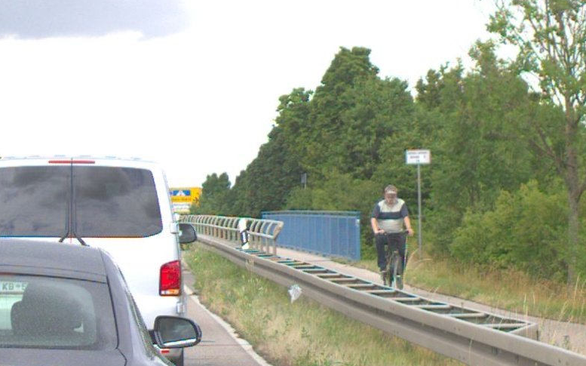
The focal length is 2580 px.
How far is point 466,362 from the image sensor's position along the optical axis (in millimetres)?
21123

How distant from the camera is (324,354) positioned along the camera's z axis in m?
25.1

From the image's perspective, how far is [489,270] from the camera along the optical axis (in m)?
49.8

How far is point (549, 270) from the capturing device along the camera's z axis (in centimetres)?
4800

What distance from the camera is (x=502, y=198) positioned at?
5761 cm
